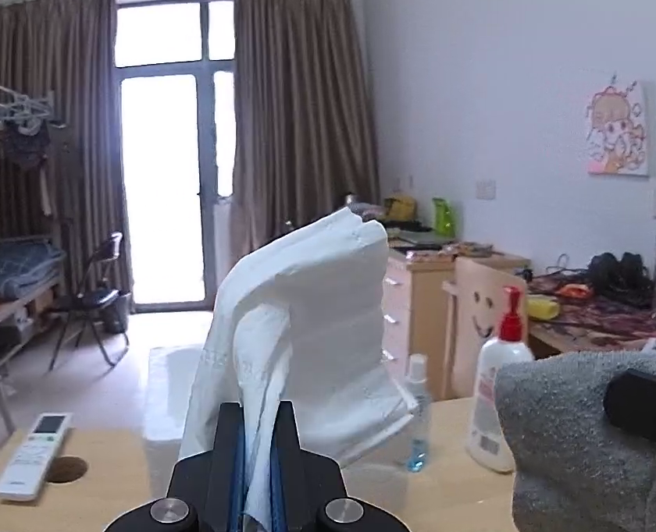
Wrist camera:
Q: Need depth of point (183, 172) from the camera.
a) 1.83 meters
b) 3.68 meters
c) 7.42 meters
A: b
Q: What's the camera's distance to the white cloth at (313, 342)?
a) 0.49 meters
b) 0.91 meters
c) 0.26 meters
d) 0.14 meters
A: d
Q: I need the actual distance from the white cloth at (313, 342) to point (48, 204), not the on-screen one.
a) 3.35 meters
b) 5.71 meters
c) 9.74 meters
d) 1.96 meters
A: a
